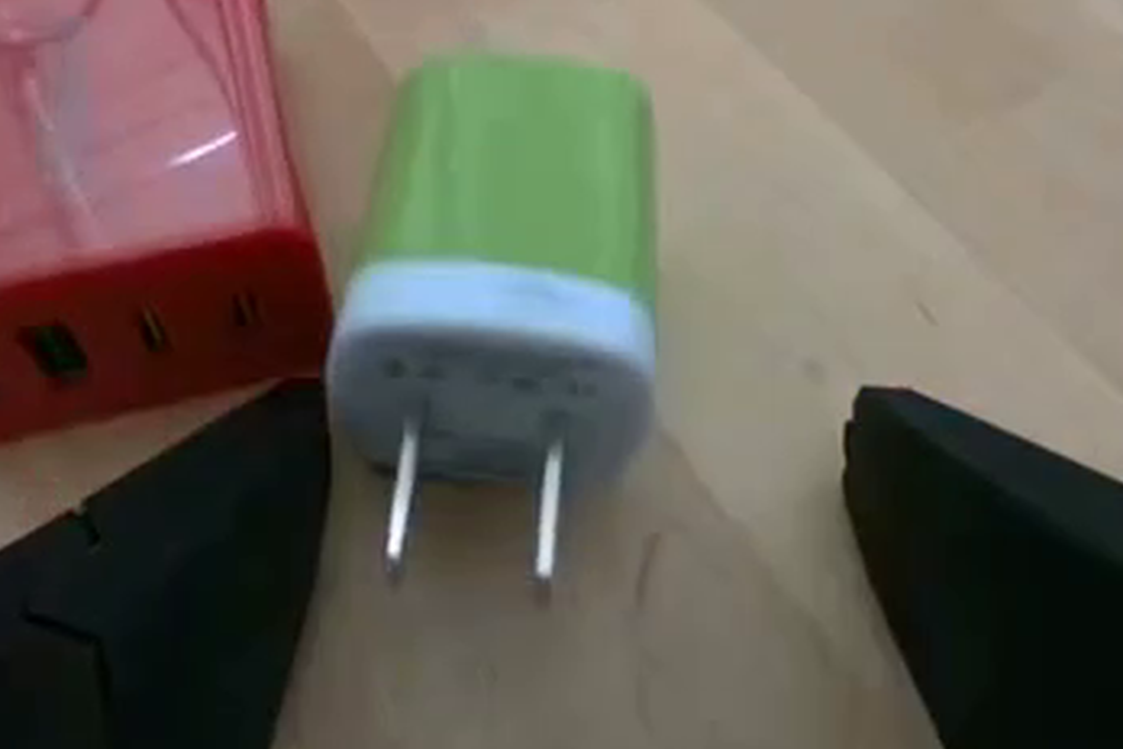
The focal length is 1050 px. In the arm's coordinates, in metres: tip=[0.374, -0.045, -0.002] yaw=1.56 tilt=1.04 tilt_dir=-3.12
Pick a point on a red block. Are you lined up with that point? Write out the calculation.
Red block: at (72, 153)
Spot straight below the gripper: (580, 419)
Offset right in the image ~ -0.047 m
Offset up in the image ~ 0.013 m
Image right, in the arm's axes = (cos(yaw), sin(yaw)) = (cos(1.56), sin(1.56)) = (0.011, 1.000)
Image up, in the arm's axes = (-sin(yaw), cos(yaw)) = (-1.000, 0.011)
Move = offset right * image right + offset up * image up = -0.047 * (0.011, 1.000) + 0.013 * (-1.000, 0.011) = (-0.014, -0.047) m
New position = tip + move = (0.374, -0.045) + (-0.014, -0.047) = (0.360, -0.092) m
Distance to move = sqrt((-0.014)**2 + (-0.047)**2) = 0.049 m
Lined up (within 0.02 m)? 0.049 >= 0.02, so no
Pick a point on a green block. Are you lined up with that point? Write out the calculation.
Green block: at (492, 253)
Spot straight below the gripper: (580, 419)
Offset right in the image ~ -0.008 m
Offset up in the image ~ 0.000 m
Image right, in the arm's axes = (cos(yaw), sin(yaw)) = (cos(1.56), sin(1.56)) = (0.011, 1.000)
Image up, in the arm's axes = (-sin(yaw), cos(yaw)) = (-1.000, 0.011)
Move = offset right * image right + offset up * image up = -0.008 * (0.011, 1.000) + 0.000 * (-1.000, 0.011) = (0.000, -0.008) m
New position = tip + move = (0.374, -0.045) + (0.000, -0.008) = (0.374, -0.053) m
Distance to move = sqrt(0.000**2 + (-0.008)**2) = 0.008 m
Lined up (within 0.02 m)? 0.008 < 0.02, so yes
